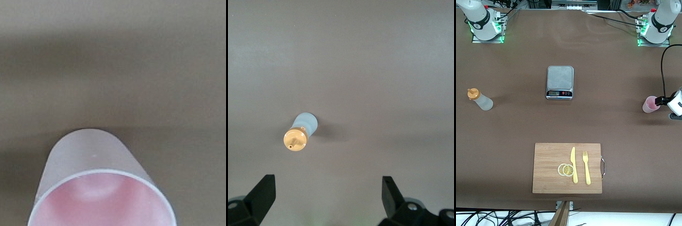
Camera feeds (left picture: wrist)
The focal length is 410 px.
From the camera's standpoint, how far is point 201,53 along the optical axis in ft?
0.91

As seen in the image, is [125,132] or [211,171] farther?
[211,171]

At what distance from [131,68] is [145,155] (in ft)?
0.21

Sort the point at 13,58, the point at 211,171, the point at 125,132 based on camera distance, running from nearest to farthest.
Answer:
the point at 13,58 < the point at 125,132 < the point at 211,171

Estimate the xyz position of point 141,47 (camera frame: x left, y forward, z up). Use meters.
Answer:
(-0.017, 0.268, 0.042)

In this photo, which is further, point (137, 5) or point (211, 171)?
point (211, 171)

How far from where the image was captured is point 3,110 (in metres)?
0.27

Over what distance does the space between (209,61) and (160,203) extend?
0.10m

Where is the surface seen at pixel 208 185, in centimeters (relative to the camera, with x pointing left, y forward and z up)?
(-6.6, 31.1, -5.1)

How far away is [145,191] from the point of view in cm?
26.3

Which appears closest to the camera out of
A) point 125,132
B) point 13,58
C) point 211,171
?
point 13,58

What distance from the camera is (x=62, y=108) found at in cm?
27.2

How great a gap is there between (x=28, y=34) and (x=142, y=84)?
0.08m

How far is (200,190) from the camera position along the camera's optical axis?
12.25 inches

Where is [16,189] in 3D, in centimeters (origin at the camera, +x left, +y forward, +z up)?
(6.8, 28.7, -5.4)

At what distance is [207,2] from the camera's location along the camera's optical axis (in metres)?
0.27

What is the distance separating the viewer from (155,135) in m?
0.29

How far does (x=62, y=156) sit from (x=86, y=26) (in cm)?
8.2

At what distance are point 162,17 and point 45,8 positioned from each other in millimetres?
73

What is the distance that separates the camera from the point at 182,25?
0.878ft

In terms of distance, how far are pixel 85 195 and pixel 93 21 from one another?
0.12m

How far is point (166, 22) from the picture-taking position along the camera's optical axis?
0.27m

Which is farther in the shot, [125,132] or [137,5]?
[125,132]
